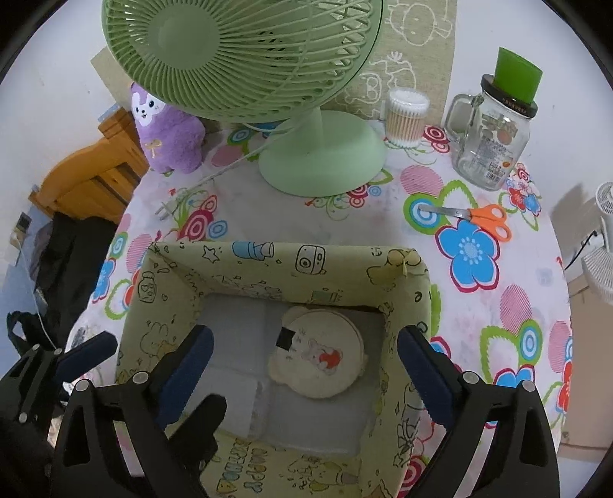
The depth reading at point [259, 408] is 15 cm.
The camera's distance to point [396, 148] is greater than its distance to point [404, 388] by 18 cm.
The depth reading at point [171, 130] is 27 cm.
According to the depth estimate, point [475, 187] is 24 cm from the camera.
